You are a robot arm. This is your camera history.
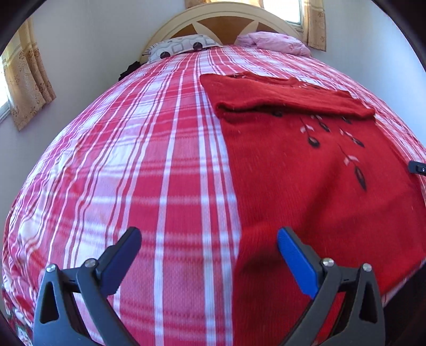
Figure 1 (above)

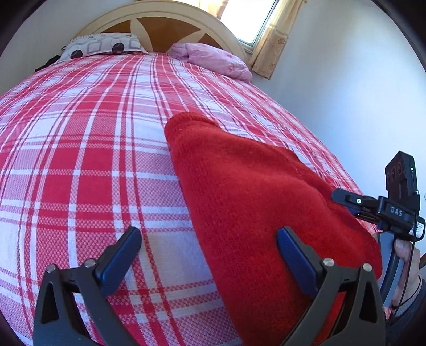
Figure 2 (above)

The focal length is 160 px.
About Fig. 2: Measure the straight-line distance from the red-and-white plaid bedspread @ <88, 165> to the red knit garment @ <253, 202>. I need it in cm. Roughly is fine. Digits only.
16
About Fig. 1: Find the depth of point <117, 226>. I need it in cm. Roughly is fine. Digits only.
14
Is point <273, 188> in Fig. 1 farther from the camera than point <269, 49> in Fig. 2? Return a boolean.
false
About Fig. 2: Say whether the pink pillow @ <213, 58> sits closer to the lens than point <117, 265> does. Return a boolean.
false
